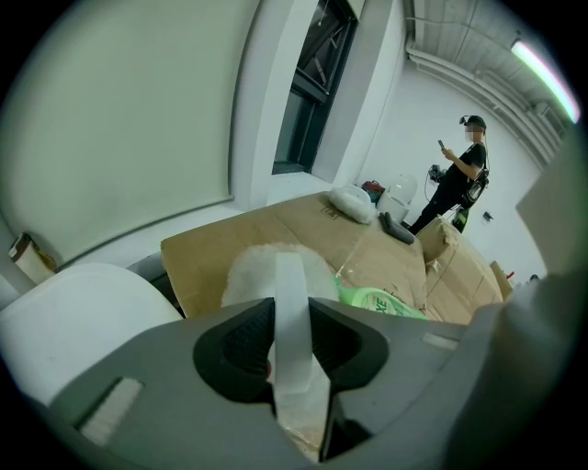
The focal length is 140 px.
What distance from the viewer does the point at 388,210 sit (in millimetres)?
1604

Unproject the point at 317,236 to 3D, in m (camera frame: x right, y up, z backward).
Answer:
(0.062, -0.006, -0.331)

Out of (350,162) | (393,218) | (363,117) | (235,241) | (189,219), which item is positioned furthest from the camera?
(393,218)

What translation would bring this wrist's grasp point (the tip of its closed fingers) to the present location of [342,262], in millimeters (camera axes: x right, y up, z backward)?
(101, -10, -176)

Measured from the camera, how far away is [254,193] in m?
0.480

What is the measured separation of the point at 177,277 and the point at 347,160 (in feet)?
4.400

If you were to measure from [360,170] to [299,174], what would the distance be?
127.0 cm

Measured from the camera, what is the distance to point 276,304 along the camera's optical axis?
9.0 centimetres

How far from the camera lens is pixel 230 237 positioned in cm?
25.6

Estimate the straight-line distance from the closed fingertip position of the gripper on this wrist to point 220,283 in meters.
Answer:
0.137

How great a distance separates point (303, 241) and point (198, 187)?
0.450m

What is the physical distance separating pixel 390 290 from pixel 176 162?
70.4 cm

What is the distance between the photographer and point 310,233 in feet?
1.091

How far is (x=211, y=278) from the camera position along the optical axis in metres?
0.186

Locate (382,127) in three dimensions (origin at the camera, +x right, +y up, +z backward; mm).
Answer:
(1223, 1439, -1387)

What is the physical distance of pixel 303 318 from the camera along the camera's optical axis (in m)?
0.084

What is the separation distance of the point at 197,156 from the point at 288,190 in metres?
0.495

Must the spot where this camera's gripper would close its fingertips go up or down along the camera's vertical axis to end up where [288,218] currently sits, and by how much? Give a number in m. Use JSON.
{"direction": "up", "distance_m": 0.095}

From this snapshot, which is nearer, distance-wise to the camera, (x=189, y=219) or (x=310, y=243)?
(x=310, y=243)

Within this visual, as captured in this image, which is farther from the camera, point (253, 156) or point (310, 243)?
point (253, 156)

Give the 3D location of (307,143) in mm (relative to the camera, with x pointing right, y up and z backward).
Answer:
(136, 778, -1066)

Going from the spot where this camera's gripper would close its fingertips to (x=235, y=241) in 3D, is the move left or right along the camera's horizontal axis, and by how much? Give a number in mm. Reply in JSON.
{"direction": "left", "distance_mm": 114}

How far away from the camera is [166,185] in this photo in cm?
35.7

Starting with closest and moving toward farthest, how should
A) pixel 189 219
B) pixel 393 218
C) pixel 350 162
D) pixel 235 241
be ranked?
pixel 235 241
pixel 189 219
pixel 350 162
pixel 393 218

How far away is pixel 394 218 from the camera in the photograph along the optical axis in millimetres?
1581

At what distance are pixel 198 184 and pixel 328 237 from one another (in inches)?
19.42

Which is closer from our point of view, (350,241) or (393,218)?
(350,241)
